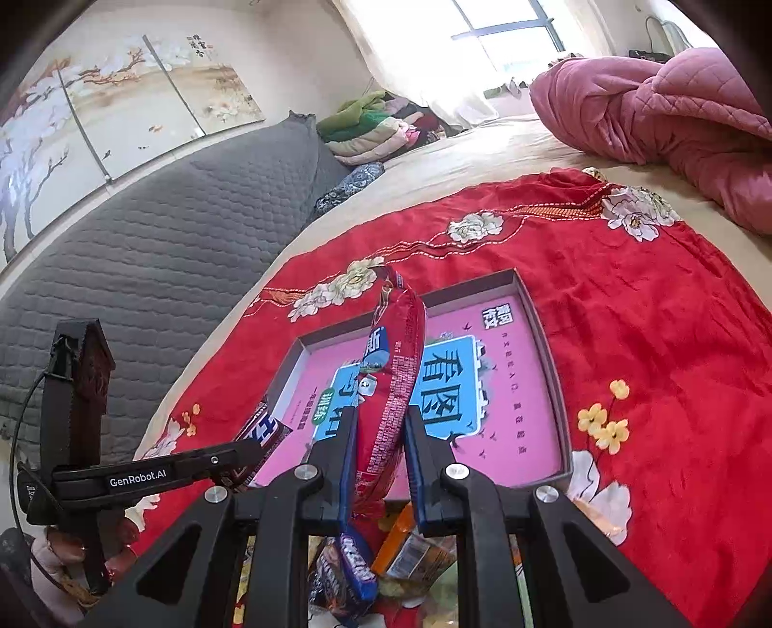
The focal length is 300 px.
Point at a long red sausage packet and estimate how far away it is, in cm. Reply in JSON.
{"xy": [390, 365], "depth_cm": 11.6}
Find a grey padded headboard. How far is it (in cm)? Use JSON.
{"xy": [164, 258], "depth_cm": 67.5}
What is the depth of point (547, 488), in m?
0.067
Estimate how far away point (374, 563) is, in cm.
13.9
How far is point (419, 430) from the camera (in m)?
0.101
